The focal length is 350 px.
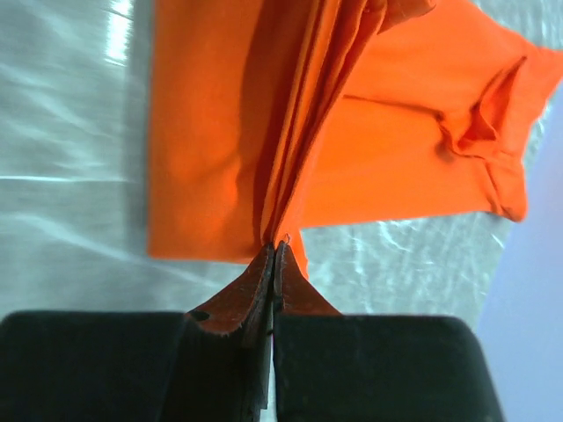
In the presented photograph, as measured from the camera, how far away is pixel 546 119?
497 mm

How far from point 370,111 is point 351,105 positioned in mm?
21

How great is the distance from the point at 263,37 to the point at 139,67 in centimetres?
6.2

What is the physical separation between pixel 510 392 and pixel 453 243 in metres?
0.29

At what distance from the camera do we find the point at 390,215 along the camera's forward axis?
0.32 meters

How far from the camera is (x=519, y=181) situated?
436 millimetres

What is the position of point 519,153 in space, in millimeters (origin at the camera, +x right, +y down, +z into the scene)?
(290, -70, 430)

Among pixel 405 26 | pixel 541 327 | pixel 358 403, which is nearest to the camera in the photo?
pixel 358 403

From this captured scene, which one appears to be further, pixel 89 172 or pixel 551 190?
pixel 551 190

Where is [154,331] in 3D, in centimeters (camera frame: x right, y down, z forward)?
(-1.3, 1.2, 3.3)

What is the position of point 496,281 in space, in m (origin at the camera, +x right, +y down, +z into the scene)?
(0.330, 0.115, 0.545)

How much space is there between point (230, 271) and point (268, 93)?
119mm

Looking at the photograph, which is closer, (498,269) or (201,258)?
(201,258)

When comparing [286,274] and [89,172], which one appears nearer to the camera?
[286,274]

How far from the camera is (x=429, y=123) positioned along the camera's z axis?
1.013 feet

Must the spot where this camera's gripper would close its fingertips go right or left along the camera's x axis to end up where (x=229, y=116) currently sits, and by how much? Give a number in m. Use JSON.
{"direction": "left", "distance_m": 0.025}

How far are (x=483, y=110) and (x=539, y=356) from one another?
39.4cm

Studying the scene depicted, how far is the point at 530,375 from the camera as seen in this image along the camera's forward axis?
50.4 cm

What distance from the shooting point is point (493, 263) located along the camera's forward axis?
20.90 inches

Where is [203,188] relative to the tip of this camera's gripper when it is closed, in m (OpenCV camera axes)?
(-0.039, -0.029, 0.030)

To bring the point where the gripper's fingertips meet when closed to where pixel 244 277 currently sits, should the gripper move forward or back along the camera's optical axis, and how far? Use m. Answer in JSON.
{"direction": "back", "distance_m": 0.045}

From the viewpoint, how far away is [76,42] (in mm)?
148

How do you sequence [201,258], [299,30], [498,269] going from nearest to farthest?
1. [299,30]
2. [201,258]
3. [498,269]

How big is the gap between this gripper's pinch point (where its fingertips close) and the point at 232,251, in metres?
0.04

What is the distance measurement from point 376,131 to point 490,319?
44.5 cm

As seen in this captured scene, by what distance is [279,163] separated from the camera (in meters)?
0.15

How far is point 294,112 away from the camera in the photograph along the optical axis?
14.6 cm
